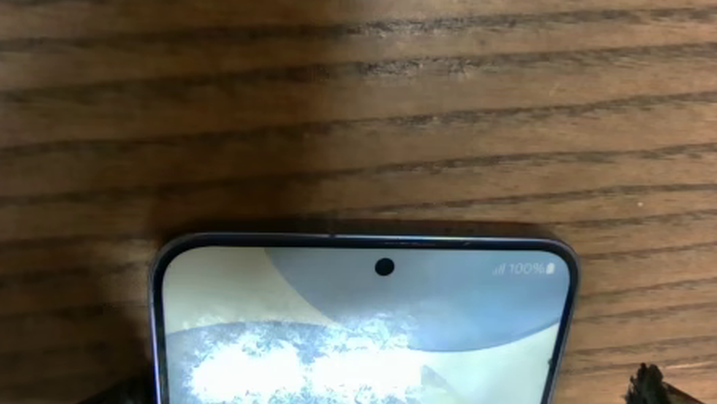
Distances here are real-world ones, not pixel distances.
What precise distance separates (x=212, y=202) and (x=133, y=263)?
1.7 cm

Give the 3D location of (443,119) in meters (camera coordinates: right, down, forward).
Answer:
(0.015, -0.014, 0.087)

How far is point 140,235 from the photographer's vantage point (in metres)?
0.086

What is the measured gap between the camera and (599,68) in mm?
87

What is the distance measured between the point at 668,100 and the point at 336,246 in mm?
67

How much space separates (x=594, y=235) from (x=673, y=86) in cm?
3.1

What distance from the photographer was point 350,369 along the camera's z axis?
0.093m

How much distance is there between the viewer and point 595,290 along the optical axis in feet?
0.338

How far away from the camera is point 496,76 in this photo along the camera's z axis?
0.280 ft

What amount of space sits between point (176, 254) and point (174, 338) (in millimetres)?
15

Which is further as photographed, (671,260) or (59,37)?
(671,260)

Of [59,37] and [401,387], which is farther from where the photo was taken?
[401,387]

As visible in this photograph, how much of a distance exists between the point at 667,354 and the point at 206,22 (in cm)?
11.7

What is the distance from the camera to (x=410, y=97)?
8.5 centimetres

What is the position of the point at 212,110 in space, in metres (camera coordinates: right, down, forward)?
(-0.022, -0.014, 0.081)

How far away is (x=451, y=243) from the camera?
0.088 metres

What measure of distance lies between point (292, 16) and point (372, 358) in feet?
0.193

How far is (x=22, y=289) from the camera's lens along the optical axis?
0.086 metres

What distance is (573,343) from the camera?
107 millimetres

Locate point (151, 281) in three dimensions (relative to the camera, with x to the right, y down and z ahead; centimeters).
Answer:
(-3.3, 1.3, 8.5)

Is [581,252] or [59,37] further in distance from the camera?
[581,252]
